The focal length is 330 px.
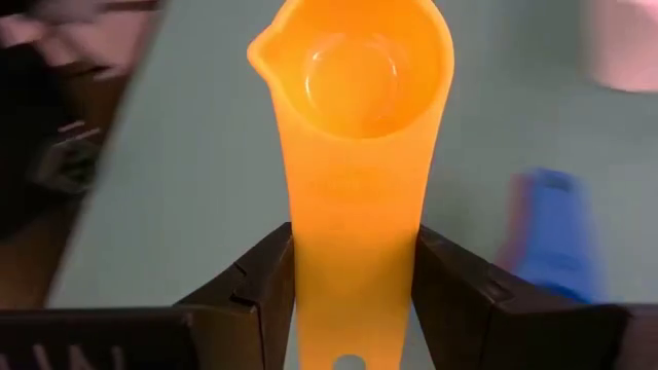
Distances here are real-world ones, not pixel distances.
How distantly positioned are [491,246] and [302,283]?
0.701ft

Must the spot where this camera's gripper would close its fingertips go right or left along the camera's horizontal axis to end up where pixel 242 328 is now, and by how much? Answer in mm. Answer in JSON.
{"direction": "left", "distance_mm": 24}

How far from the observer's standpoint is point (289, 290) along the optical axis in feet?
0.29

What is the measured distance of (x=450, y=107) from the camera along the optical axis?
0.31 m

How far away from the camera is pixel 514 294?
6.3 cm

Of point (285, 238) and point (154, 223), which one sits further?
point (154, 223)

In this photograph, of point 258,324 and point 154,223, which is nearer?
point 258,324

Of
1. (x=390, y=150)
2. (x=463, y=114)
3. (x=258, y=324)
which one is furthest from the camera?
(x=463, y=114)

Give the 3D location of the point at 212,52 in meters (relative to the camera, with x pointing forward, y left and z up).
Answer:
(0.392, 0.132, 0.154)

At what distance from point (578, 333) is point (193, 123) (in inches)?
14.91

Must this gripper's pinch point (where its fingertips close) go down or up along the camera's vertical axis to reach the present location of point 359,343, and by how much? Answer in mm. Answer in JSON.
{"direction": "down", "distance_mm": 33}

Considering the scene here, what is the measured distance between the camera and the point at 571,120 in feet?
0.92

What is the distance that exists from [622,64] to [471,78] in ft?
0.37

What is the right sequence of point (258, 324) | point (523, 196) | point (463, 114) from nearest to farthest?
point (258, 324)
point (523, 196)
point (463, 114)

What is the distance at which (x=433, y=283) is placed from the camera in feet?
0.27

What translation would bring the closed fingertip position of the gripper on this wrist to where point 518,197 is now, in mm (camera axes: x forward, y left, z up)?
(161, -144, 8)

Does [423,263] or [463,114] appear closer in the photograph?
[423,263]

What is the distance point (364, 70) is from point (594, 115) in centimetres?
28.0

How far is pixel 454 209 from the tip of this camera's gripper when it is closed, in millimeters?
195

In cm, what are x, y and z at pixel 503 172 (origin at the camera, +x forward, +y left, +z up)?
(27.9, -14.7, 1.1)

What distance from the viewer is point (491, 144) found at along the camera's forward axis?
0.29 meters

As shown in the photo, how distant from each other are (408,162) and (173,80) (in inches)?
15.08

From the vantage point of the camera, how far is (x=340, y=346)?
0.11 metres

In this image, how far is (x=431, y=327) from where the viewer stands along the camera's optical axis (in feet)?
0.28

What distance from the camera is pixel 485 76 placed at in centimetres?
30.8

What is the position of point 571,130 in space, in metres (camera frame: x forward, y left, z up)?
(0.277, -0.203, 0.045)

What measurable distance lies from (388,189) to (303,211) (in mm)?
24
